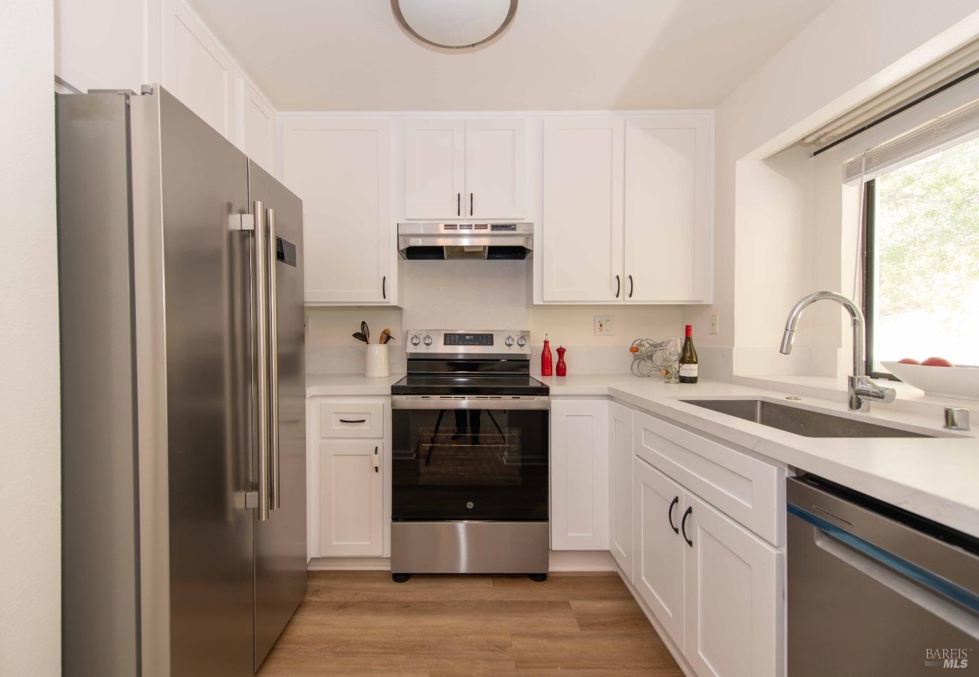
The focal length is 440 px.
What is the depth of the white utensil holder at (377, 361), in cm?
237.9
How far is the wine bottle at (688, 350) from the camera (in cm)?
220.1
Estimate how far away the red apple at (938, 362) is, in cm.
136.1
